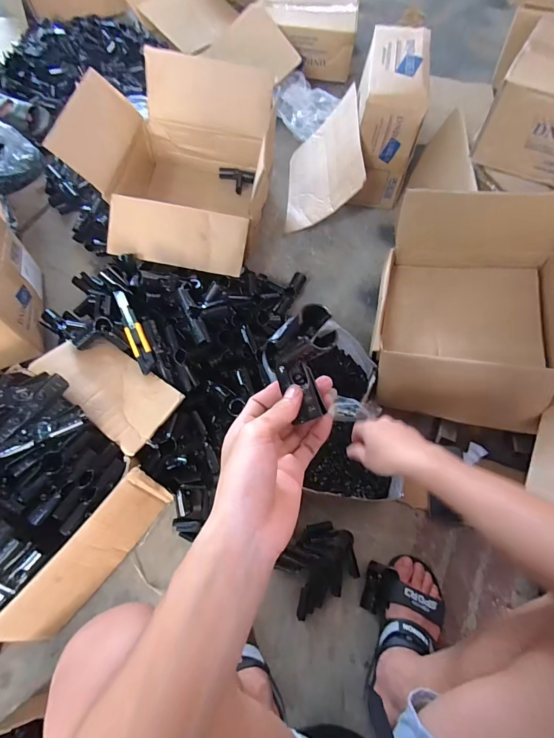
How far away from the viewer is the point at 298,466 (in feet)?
1.054

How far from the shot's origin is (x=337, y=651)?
631 mm

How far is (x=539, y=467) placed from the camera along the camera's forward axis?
0.606m

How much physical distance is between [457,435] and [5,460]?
0.818 meters

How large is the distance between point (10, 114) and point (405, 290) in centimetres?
124.9

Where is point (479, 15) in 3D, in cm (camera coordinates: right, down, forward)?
(90.0, -157.0, 159.9)

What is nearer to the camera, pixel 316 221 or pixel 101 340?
pixel 101 340

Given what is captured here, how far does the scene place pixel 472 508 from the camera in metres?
0.376

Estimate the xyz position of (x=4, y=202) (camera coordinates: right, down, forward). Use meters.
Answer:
(-0.734, -0.449, 0.972)

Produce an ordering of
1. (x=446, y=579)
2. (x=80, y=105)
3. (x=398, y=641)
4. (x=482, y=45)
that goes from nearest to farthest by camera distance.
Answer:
(x=398, y=641)
(x=446, y=579)
(x=80, y=105)
(x=482, y=45)

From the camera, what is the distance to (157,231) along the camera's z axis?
2.670 ft

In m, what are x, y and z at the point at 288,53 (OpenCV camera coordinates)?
(0.034, -0.950, 1.086)

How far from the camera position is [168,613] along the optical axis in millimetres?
233

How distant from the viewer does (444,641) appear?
629 millimetres

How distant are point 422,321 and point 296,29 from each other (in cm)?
108.7

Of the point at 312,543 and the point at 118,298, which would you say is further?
the point at 118,298

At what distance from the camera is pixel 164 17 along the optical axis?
52.26 inches

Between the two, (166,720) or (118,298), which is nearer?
(166,720)

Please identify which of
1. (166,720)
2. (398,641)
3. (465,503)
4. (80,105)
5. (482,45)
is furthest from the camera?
(482,45)

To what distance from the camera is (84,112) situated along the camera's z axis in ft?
2.558

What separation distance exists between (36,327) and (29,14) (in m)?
1.271

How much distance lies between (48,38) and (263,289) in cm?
115.3

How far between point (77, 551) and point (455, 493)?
56.2 centimetres
